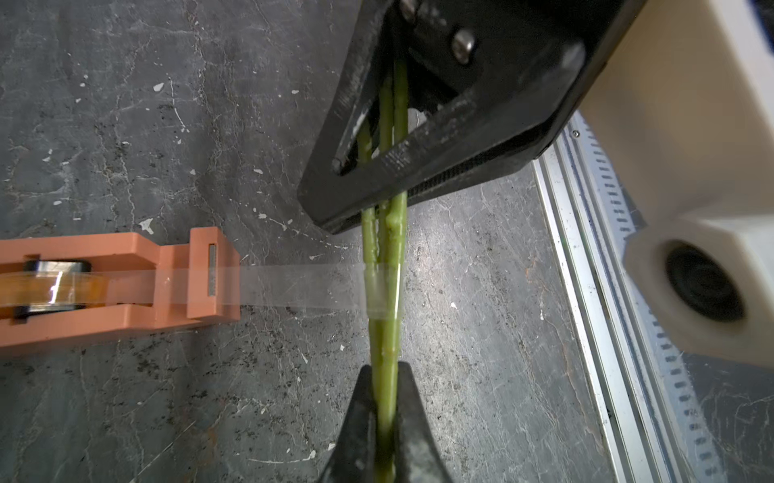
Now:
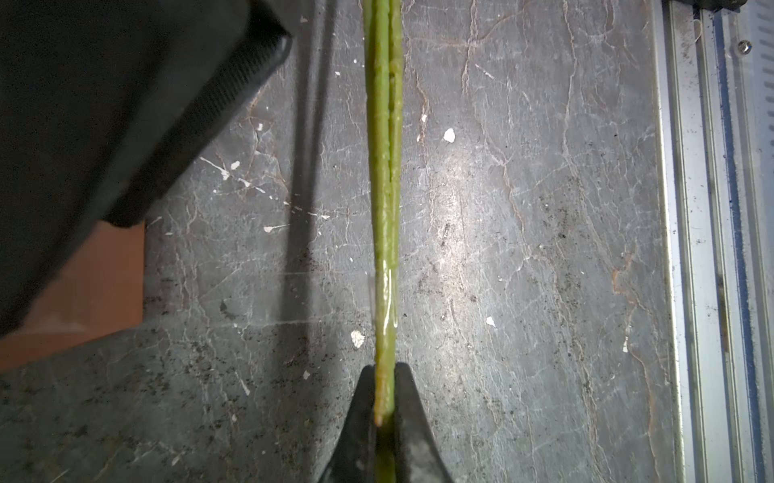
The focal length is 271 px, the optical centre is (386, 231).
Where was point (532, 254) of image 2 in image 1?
[473, 261]
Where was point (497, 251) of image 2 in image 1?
[451, 261]
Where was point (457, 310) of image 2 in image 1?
[431, 300]
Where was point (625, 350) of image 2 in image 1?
[542, 318]
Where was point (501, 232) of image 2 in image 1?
[452, 249]
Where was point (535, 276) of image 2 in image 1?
[477, 275]
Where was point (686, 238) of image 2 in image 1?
[566, 245]
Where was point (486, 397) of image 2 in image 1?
[457, 355]
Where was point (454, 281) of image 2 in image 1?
[427, 281]
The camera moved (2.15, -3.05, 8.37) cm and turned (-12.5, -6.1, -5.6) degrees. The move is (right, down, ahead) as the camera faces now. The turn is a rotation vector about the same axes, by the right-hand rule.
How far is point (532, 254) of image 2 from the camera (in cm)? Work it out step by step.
In image 1: (473, 261)
Lens distortion: small
Corrected for the turn = (473, 261) rotated by (12.5, 6.1, 5.6) degrees = (505, 212)
Disparity in y = 212 - 254 = -42 px
Pixels from centre = 212 - 231 = -19 px
Depth = (focal length · move down - pixels from centre · move ahead) / disparity = (271 · (-3.05) - (-19) · 8.37) / (-42) = (-826.55 - (-159.03)) / (-42) = -667.52 / (-42) = 15.9 cm
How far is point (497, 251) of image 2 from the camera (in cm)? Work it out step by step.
In image 1: (451, 261)
Lens distortion: small
Corrected for the turn = (451, 261) rotated by (12.5, 6.1, 5.6) degrees = (482, 210)
Disparity in y = 210 - 251 = -41 px
Pixels from centre = 210 - 231 = -21 px
Depth = (focal length · move down - pixels from centre · move ahead) / disparity = (271 · (-3.05) - (-21) · 8.37) / (-41) = (-826.55 - (-175.77)) / (-41) = -650.78 / (-41) = 15.9 cm
